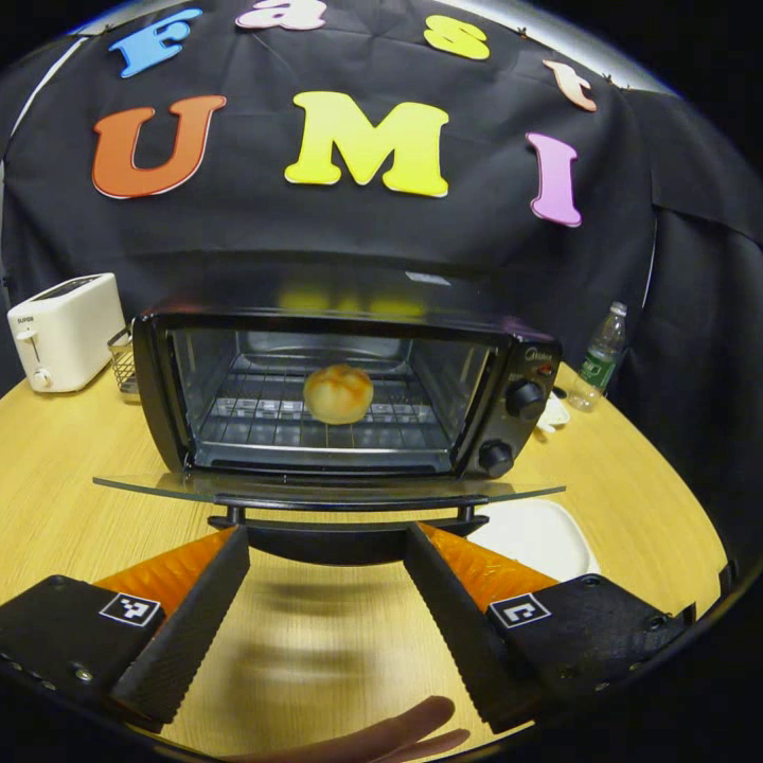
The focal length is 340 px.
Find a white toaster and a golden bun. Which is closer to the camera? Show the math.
White toaster: pixel (66, 331), depth ≈ 35.5 cm
Golden bun: pixel (338, 392), depth ≈ 27.8 cm
Comparison: 27.8 < 35.5
Answer: golden bun
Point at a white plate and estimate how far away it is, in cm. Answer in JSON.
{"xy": [539, 530], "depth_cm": 24.3}
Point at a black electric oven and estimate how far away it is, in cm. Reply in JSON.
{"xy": [508, 366], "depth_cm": 21.0}
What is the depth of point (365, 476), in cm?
27.2
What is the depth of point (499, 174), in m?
0.525
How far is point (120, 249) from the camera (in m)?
0.548
